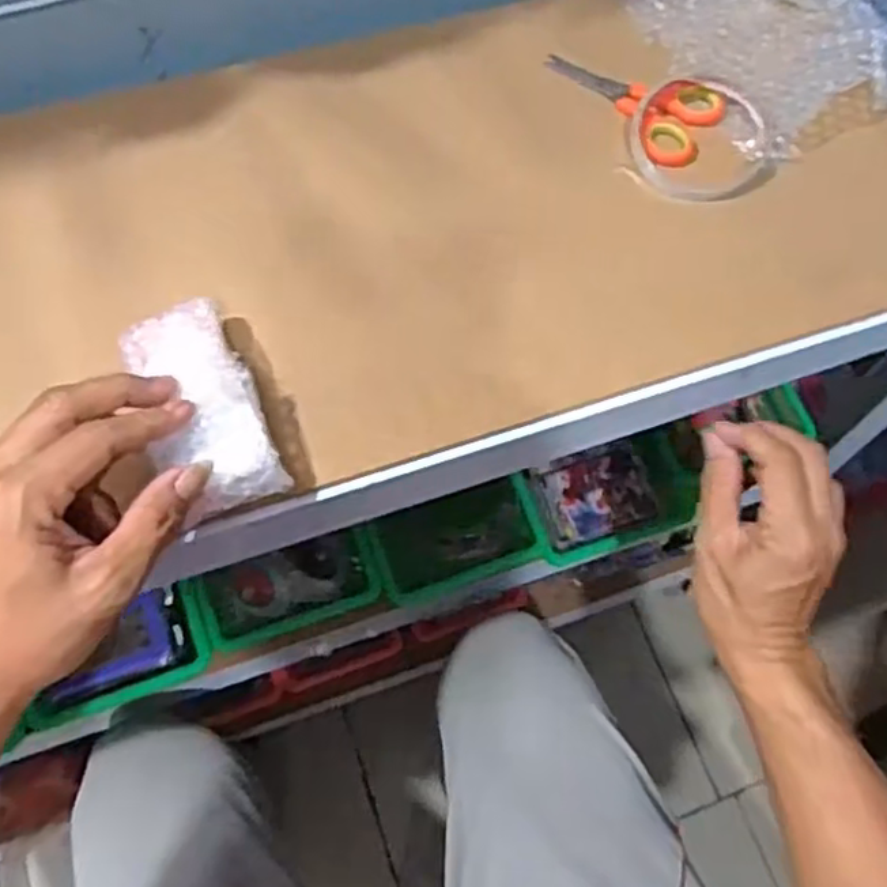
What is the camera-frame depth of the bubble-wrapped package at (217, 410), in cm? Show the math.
Edge pixels: (160, 314), (239, 508)
Real size parallel to the image plane: about 10.1 cm
Size in the image = sqrt((239 - 160)^2 + (508 - 314)^2) = 209 px
Focal length: about 880 px
Depth = focal length * real size / size in the image = 880 * 10.1 / 209 = 42.5 cm
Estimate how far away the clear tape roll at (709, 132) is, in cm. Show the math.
Edge pixels: (626, 142), (772, 143)
Real size parallel to the image plane: about 9.0 cm
Size in the image = sqrt((772 - 626)^2 + (143 - 142)^2) = 146 px
Depth = focal length * real size / size in the image = 880 * 9.0 / 146 = 54.2 cm
